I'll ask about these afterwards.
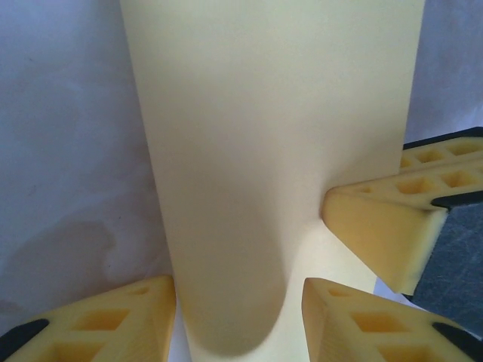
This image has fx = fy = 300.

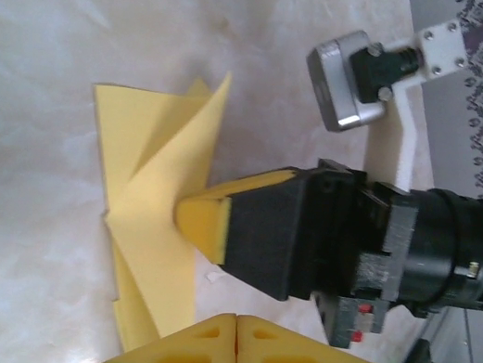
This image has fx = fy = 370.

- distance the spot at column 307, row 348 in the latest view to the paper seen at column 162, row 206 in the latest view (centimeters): 13.0
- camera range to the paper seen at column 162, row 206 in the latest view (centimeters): 18.7
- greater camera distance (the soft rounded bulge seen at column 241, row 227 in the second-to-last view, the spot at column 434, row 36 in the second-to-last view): spot at column 434, row 36 in the second-to-last view
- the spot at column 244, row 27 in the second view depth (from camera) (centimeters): 24.6
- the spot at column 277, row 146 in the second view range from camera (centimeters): 26.4
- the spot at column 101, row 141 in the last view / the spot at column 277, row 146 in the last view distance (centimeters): 13.2
